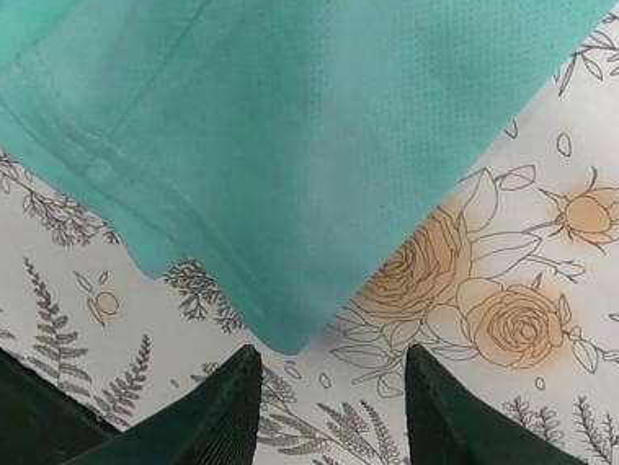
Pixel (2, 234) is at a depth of 19.9cm.
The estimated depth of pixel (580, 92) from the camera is 16.2cm.
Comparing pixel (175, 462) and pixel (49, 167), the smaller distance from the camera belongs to pixel (175, 462).
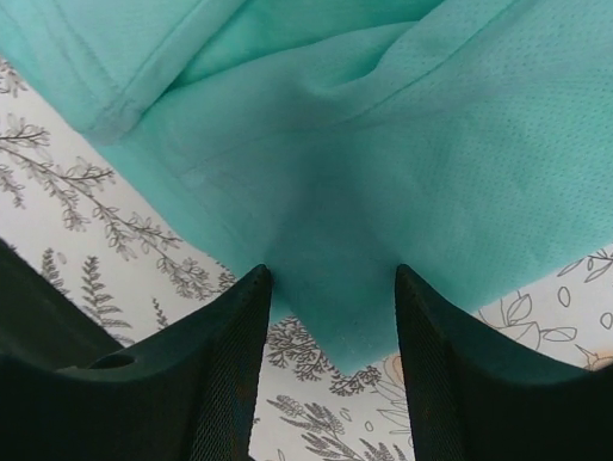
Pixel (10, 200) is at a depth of 18.5cm.
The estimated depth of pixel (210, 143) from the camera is 13.3cm.
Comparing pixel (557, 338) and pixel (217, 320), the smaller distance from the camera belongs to pixel (217, 320).
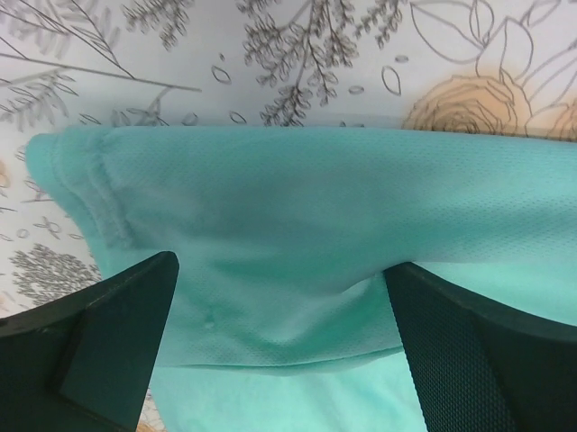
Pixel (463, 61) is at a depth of 10.8cm.
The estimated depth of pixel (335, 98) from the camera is 11.9cm.
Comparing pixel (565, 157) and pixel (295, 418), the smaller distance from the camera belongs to pixel (565, 157).
